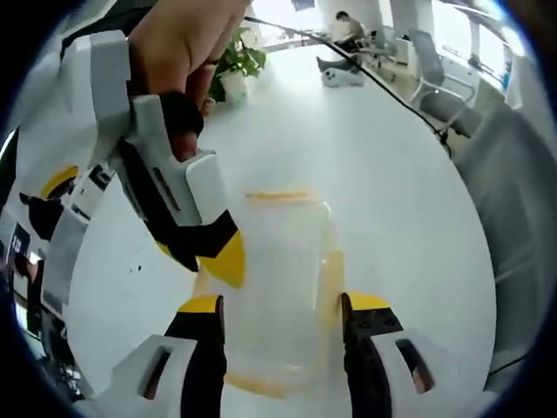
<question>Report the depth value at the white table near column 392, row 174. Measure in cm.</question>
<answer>The depth is 24.2 cm.</answer>
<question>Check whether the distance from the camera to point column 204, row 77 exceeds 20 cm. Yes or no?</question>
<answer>no</answer>
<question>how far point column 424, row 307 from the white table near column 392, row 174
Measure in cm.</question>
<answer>They're about 19.3 cm apart.</answer>
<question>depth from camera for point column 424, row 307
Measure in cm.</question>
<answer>It's roughly 13.8 cm from the lens.</answer>
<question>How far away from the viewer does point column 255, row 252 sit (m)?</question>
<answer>I'd estimate 0.229 m.</answer>
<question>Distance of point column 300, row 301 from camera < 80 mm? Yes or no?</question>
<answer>no</answer>
